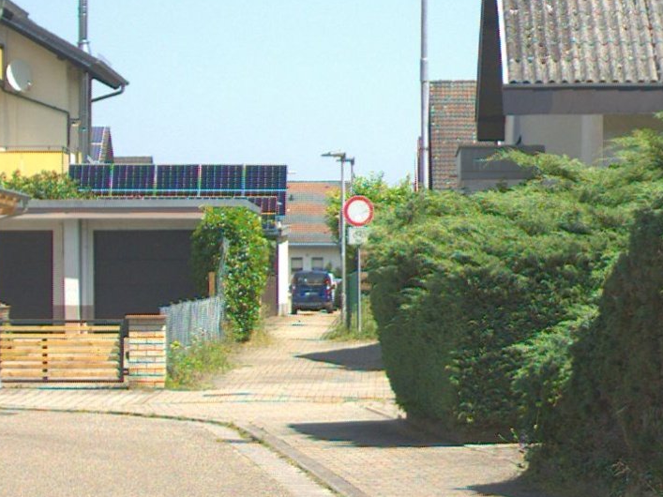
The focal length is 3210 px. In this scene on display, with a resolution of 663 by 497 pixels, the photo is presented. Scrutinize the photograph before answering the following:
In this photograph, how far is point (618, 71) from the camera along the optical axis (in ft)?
145

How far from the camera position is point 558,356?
21735 millimetres

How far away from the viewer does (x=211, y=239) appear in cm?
6468

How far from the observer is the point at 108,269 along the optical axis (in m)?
64.1

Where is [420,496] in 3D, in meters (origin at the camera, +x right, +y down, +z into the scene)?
(0.60, 1.66, 21.60)

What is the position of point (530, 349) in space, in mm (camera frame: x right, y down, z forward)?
(1650, 830, 26632)

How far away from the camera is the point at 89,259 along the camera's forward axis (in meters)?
64.5

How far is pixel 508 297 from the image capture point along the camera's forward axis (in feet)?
87.3

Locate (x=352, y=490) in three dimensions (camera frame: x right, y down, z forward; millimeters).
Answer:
(142, 1679, 22357)

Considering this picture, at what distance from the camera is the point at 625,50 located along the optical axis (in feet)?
147

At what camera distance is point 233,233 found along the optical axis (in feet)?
191

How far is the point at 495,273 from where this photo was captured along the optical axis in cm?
2652
